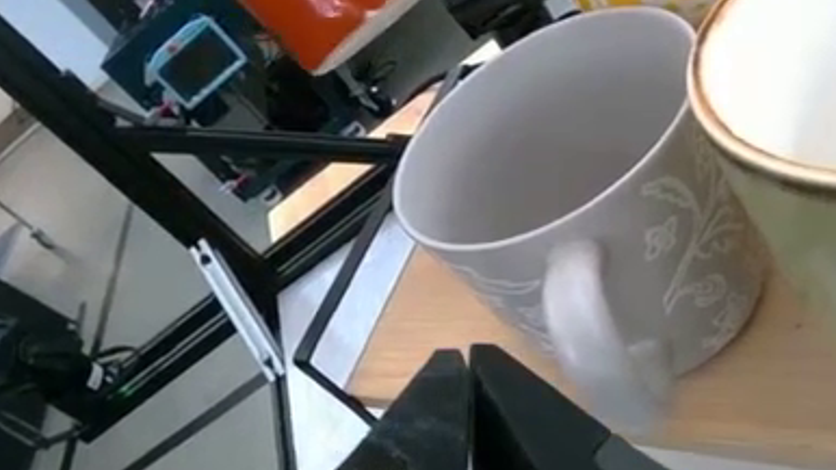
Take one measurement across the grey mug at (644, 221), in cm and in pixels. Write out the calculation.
Physical size: about 11.8 cm
Opposite edges: (483, 65), (747, 322)
Size in the image = sqrt((747 - 483)^2 + (322 - 65)^2) = 368 px
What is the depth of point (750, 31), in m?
0.134
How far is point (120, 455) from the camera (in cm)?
238.5
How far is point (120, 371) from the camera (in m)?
0.780
